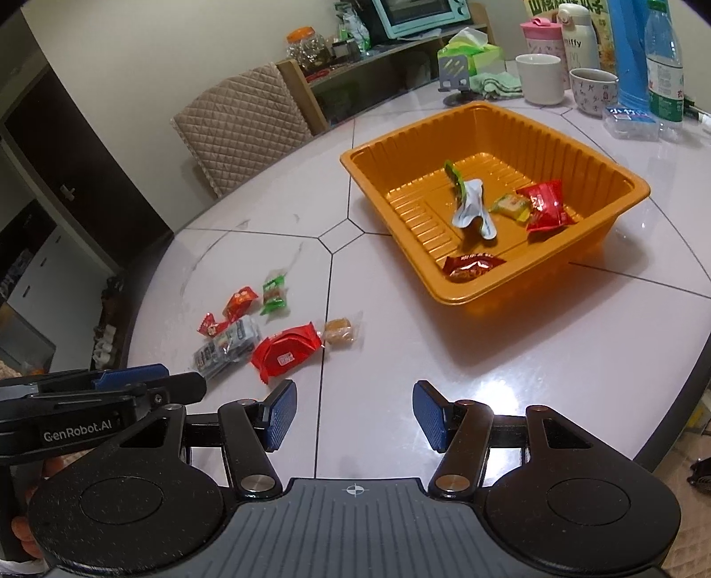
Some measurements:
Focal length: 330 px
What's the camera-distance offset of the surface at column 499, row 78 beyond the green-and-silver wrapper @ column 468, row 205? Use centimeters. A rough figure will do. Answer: 20 centimeters
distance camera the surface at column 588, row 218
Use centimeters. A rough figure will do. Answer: 19 centimeters
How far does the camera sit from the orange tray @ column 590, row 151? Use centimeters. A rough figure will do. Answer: 23 centimeters
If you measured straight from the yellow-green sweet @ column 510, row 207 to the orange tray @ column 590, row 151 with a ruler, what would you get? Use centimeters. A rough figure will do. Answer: 10 centimeters
